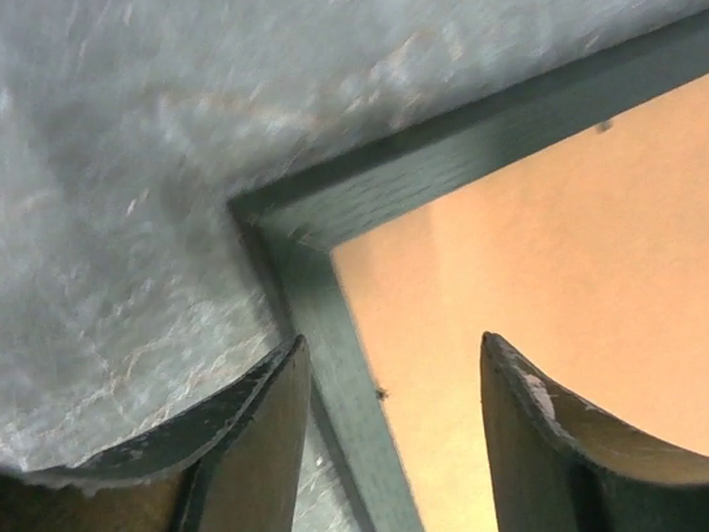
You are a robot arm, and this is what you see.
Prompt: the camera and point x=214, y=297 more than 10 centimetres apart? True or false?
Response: true

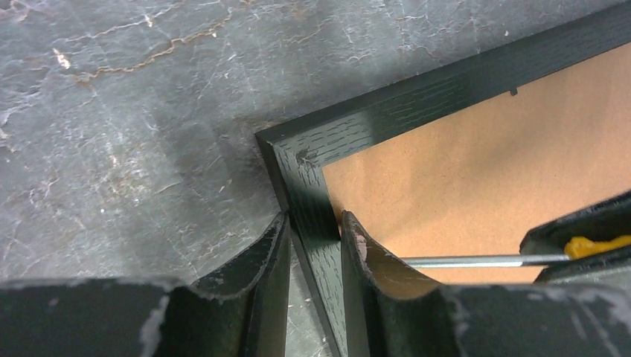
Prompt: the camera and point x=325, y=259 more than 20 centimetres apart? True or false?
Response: false

